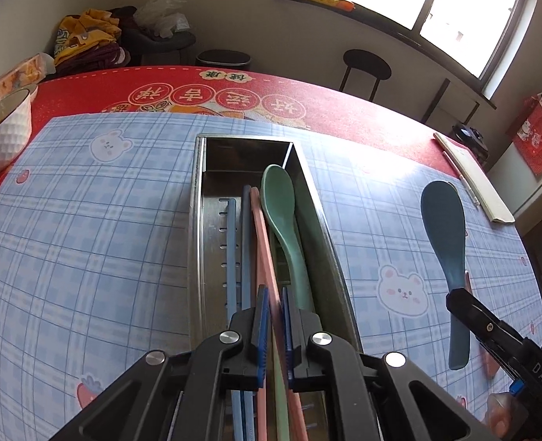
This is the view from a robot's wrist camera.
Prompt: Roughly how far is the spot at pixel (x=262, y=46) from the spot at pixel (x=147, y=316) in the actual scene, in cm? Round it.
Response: 117 cm

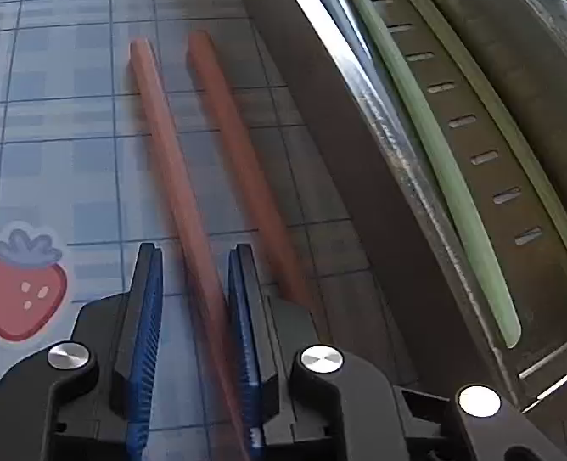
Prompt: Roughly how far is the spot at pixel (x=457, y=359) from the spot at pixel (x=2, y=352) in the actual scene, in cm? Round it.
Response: 11 cm

